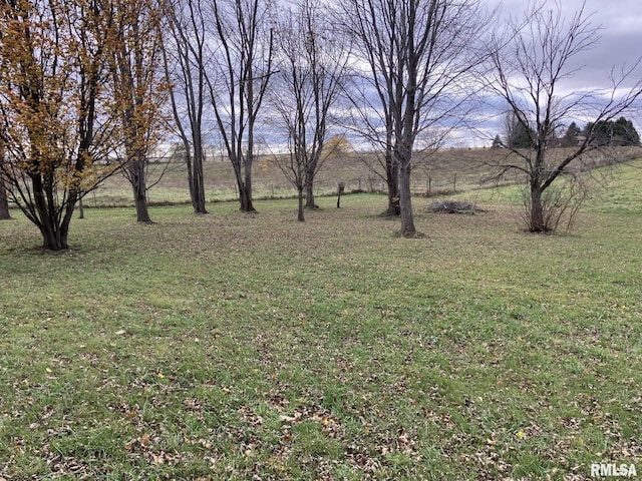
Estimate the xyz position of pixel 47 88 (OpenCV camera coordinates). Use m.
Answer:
(-4.85, -2.70, 6.95)

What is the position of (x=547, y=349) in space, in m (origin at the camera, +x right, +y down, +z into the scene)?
(2.18, 1.05, 3.77)

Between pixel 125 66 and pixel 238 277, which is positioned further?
pixel 125 66

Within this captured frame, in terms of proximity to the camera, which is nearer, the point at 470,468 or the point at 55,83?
the point at 470,468

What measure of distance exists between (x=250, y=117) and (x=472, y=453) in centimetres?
1876

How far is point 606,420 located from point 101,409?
3.49 meters

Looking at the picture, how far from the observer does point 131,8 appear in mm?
7875

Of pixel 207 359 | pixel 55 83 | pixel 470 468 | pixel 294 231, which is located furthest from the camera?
pixel 294 231

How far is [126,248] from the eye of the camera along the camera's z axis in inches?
348

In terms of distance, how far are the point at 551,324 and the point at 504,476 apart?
2632mm

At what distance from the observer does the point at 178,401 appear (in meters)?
2.88

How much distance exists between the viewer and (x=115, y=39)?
764cm

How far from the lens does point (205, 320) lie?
4461 mm

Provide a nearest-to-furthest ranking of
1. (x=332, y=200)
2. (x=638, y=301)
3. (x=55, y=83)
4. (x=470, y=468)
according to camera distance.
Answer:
(x=470, y=468) < (x=638, y=301) < (x=55, y=83) < (x=332, y=200)

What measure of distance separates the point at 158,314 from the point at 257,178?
39.7 meters

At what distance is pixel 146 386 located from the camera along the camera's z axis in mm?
3031

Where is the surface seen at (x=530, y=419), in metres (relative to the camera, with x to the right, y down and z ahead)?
(1.46, 1.25, 2.74)

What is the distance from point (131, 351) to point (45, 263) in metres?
4.85

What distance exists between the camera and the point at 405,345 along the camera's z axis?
3883 millimetres

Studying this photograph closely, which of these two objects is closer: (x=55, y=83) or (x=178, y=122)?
(x=55, y=83)

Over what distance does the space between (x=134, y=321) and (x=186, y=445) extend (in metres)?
2.27

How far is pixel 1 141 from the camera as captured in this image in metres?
6.75

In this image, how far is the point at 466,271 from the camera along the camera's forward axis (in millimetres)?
6766
